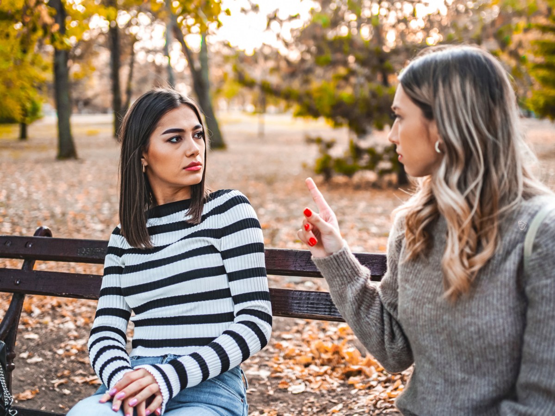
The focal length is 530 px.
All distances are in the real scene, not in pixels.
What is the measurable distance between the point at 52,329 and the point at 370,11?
9.02 meters

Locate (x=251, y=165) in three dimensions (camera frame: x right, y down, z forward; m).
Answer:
(-0.85, -1.37, 17.28)

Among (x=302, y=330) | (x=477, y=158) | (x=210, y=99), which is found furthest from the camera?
(x=210, y=99)

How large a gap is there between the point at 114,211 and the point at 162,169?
281 inches

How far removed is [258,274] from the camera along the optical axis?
2186 mm

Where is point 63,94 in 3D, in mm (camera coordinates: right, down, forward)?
(-6247, -3309, 15539)

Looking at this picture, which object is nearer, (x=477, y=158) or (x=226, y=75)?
(x=477, y=158)

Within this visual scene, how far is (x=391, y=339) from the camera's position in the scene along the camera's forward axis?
76.0 inches

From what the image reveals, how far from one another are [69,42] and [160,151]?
4652 millimetres

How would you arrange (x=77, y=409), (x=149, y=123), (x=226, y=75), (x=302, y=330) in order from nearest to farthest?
(x=77, y=409) < (x=149, y=123) < (x=302, y=330) < (x=226, y=75)

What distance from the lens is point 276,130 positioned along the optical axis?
44625mm

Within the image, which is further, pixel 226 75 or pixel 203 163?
pixel 226 75

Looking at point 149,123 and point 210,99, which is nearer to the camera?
point 149,123

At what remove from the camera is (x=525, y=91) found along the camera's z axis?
1367 centimetres

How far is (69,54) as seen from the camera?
2094 centimetres

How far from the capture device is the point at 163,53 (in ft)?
81.1

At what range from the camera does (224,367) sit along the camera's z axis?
2053mm

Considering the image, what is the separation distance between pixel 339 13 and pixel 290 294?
973 centimetres

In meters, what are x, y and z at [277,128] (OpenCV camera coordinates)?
(0.02, -7.14, 47.75)

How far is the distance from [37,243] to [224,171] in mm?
12419

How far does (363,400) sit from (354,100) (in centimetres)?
859

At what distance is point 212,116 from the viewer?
71.0 ft

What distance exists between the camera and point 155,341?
2.20m
